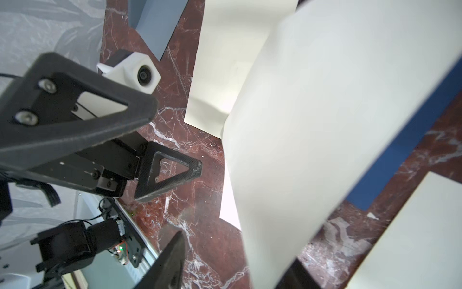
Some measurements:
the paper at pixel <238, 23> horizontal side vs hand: right
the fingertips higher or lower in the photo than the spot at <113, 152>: lower
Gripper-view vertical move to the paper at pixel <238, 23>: up
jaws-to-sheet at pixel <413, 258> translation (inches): right by 7, then down by 2, then forward by 1
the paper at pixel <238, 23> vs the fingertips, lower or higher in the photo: higher
